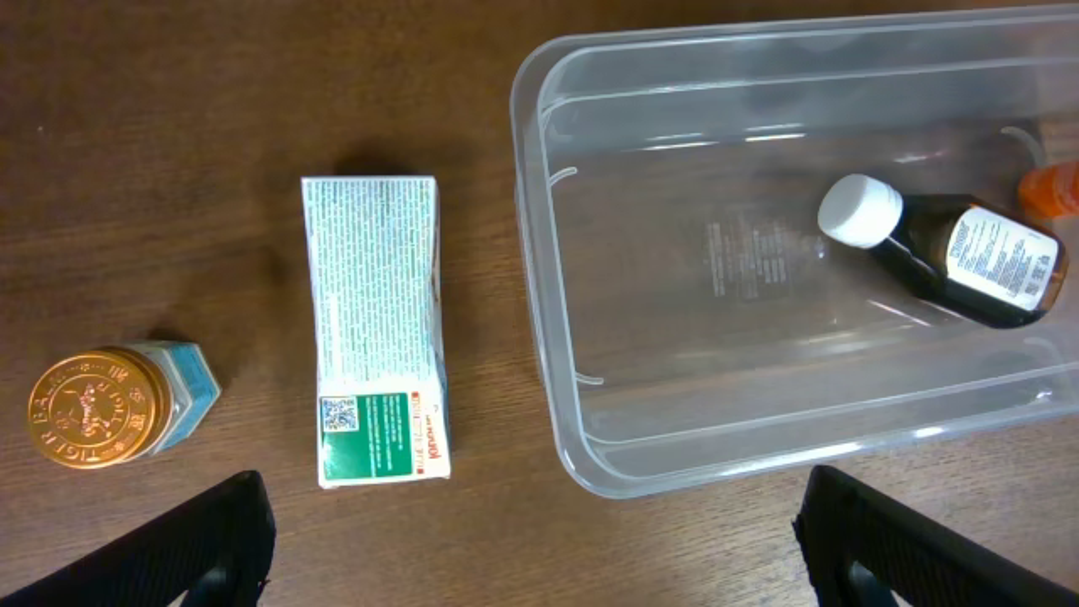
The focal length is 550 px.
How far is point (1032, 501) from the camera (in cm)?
29.5
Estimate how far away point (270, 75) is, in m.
0.234
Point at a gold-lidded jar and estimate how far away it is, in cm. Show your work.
Location: (98, 405)
Opposite edges: (108, 345), (136, 458)
Apparent size = sqrt((136 - 108)**2 + (458 - 345)**2) = 116 px
Real size ~ 3.8 cm
Depth = focal length * real size / apparent size = 550 * 3.8 / 116 = 18.0 cm
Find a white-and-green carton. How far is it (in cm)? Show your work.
Location: (380, 329)
Opposite edges: (369, 178), (383, 483)
Apparent size = sqrt((383 - 369)**2 + (483 - 178)**2) = 305 px
Real size ~ 11.8 cm
Depth = focal length * real size / apparent size = 550 * 11.8 / 305 = 21.3 cm
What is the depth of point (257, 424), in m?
0.231
